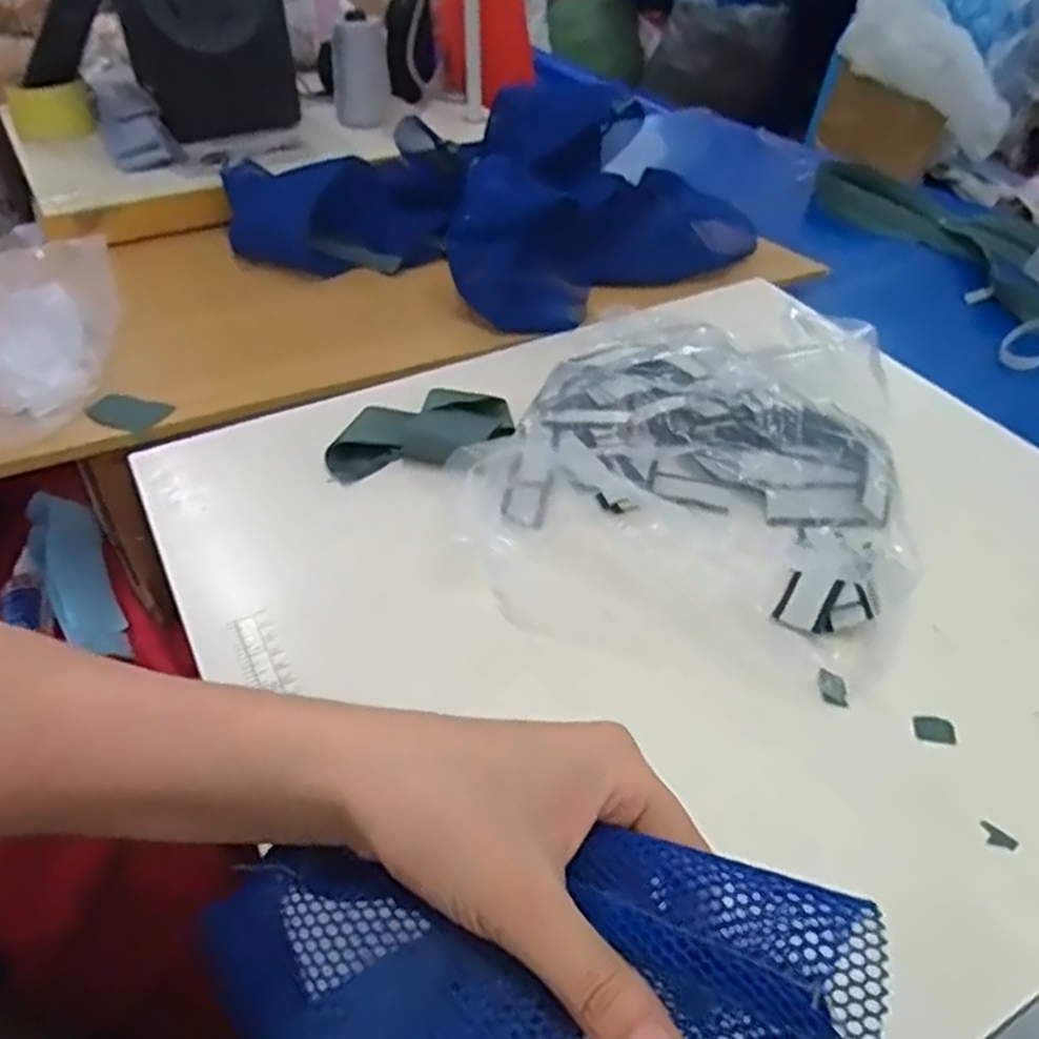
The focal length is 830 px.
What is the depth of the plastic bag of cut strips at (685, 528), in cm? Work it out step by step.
Opposite edges: (460, 502), (900, 502)
Physical size ≈ 26.8 cm
Size in the image = 900 - 460 = 440 px
Distance = focal length × physical size / size in the image = 830 × 26.8 / 440 = 50.6 cm
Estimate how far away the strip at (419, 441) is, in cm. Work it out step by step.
Opposite edges: (325, 457), (509, 408)
Physical size ≈ 12.2 cm
Size in the image = √((509 - 325)² + (457 - 408)²) = 190 px
Distance = focal length × physical size / size in the image = 830 × 12.2 / 190 = 53.3 cm
